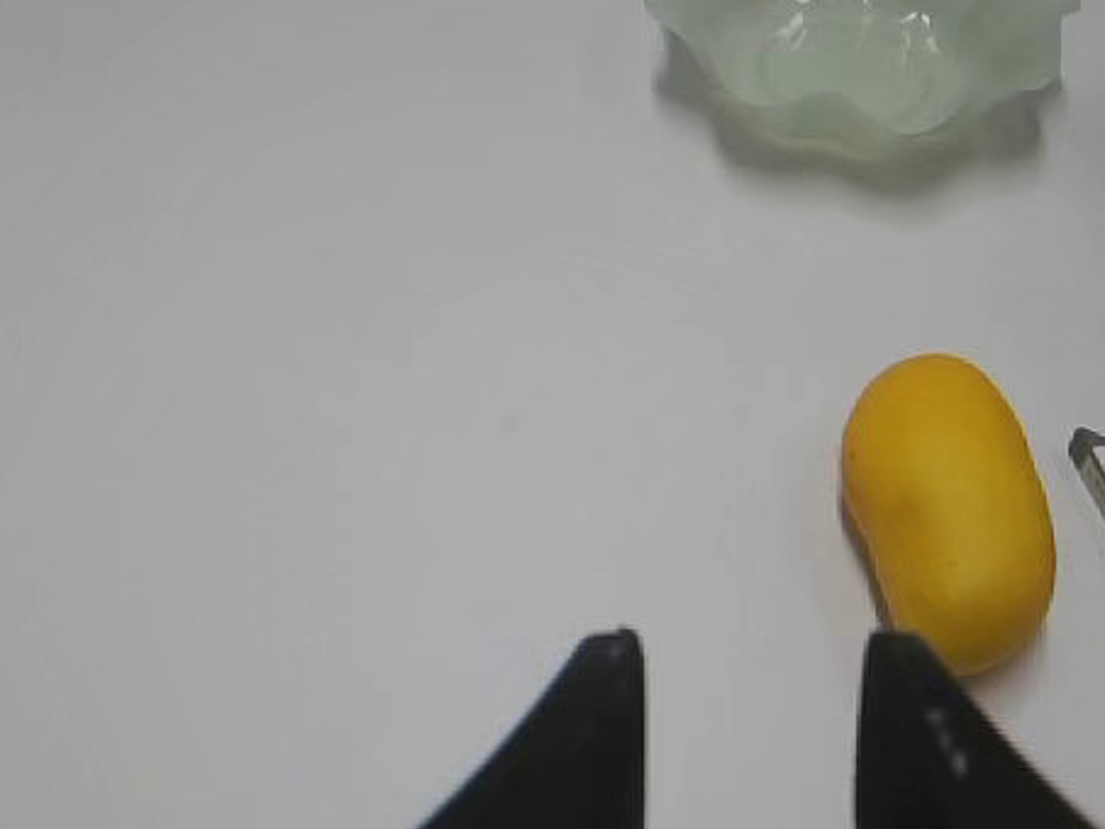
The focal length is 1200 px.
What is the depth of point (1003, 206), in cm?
55.5
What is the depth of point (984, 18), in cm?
61.6
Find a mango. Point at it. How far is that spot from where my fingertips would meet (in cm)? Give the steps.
Where the fingertips would meet: at (751, 752), depth ≈ 12.0 cm
Mango: at (950, 505), depth ≈ 37.6 cm
Ahead = object depth - fingertip depth = 37.6 - 12.0 = 25.6 cm
Right of the fingertips ≈ 6.8 cm
Down from the fingertips ≈ -0.2 cm
Total distance = sqrt(ahead^2 + right^2 + down^2) = sqrt(25.6^2 + 6.8^2 + (-0.2)^2) = 26.5 cm
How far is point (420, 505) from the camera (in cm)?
42.0
